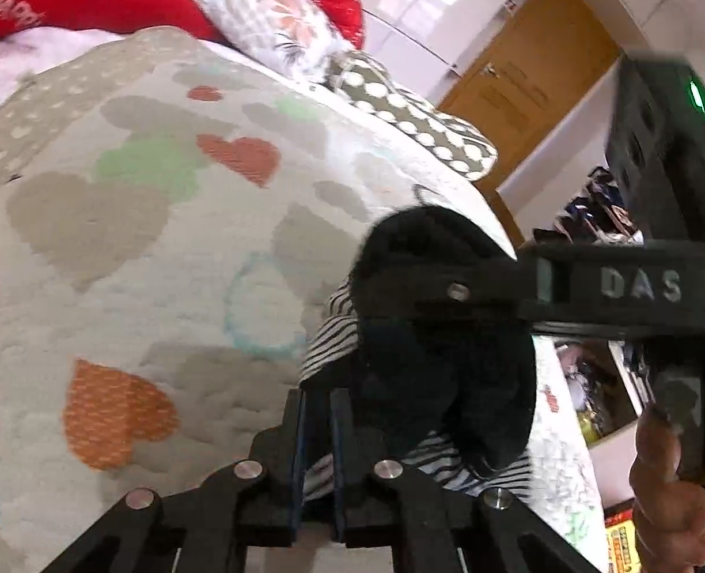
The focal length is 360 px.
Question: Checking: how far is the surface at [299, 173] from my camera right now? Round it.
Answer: 37 cm

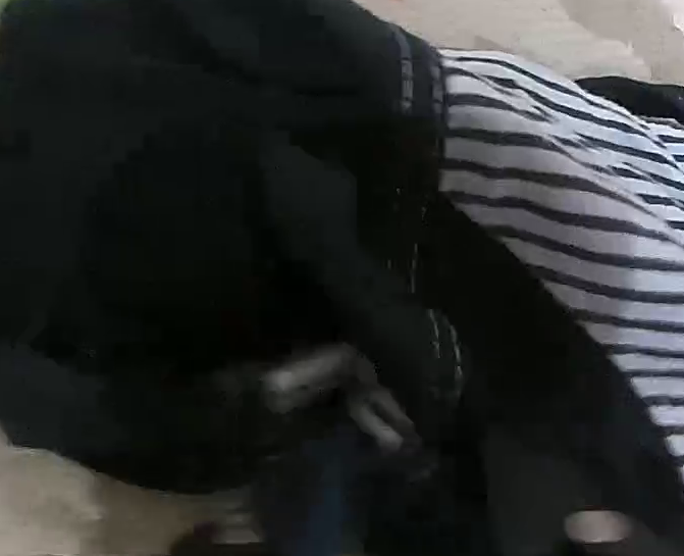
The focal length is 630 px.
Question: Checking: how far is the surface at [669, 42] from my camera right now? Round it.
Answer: 21 cm

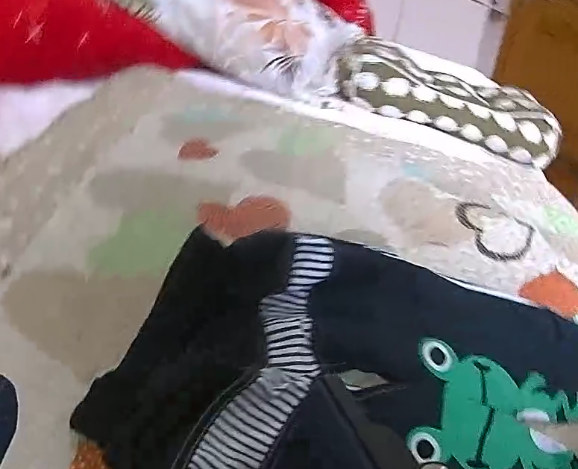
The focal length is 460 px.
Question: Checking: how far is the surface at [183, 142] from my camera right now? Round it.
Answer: 53 cm

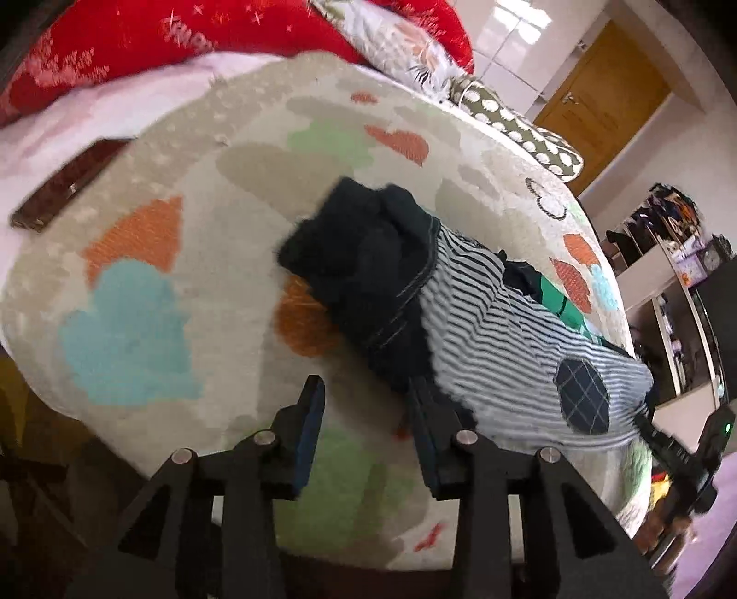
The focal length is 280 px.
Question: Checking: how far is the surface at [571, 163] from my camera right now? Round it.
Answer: 55 cm

